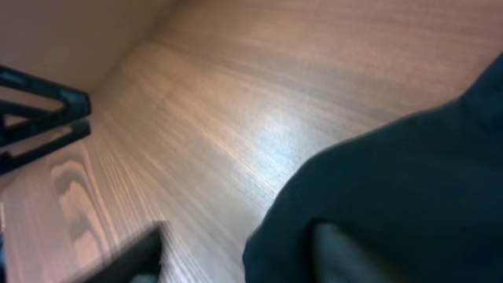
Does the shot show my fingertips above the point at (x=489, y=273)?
Yes.

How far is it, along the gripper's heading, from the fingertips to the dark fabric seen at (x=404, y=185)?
About 5 in.

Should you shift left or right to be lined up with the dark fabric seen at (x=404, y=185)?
Right, I think.

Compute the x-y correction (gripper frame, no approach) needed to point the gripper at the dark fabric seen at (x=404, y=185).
Move 6 in right and 3 in down.

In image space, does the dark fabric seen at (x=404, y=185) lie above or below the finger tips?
In the shot, the dark fabric seen at (x=404, y=185) is above the finger tips.

